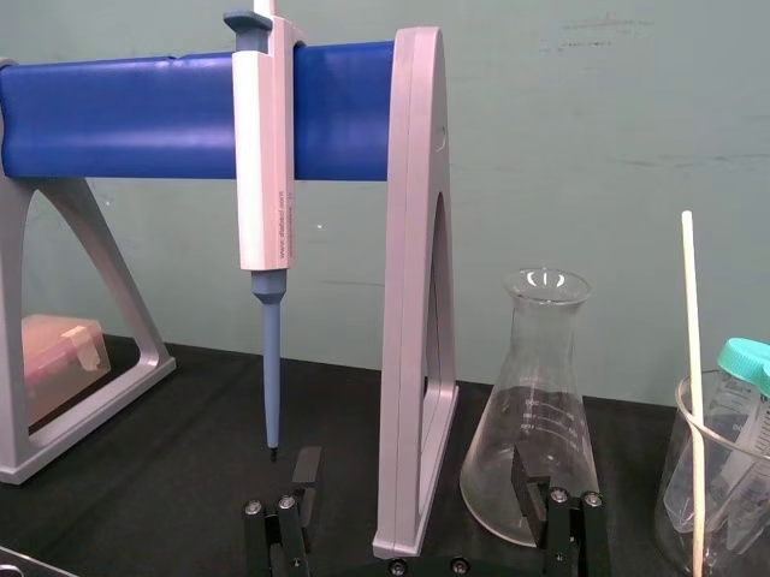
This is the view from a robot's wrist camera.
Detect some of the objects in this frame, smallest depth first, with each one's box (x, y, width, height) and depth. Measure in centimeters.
- glass beaker: [654, 370, 116, 207]; 21.7 cm
- blue pipette stand: [0, 28, 457, 529]; 23.3 cm
- glass beaker: [663, 338, 107, 208]; 23.8 cm
- glass beaker: [460, 268, 138, 278]; 24.7 cm
- pink plastic box: [22, 315, 89, 109]; 41.5 cm

